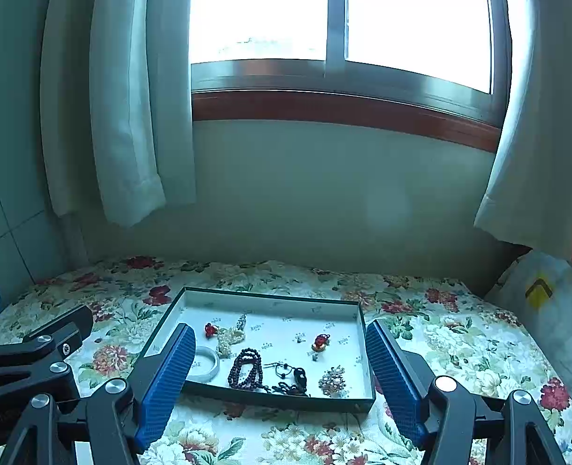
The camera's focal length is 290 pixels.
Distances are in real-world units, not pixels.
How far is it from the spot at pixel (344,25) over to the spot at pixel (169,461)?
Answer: I get 94.5cm.
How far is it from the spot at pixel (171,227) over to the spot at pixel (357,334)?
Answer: I get 54.0cm.
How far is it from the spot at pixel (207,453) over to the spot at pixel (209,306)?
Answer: I get 29.3cm.
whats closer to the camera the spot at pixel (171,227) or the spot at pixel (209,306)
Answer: The spot at pixel (209,306) sits closer.
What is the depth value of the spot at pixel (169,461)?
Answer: About 23.5cm.
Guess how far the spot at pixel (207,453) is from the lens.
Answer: The spot at pixel (207,453) sits about 25.5cm away.
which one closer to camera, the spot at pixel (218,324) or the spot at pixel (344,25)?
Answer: Closer: the spot at pixel (218,324)
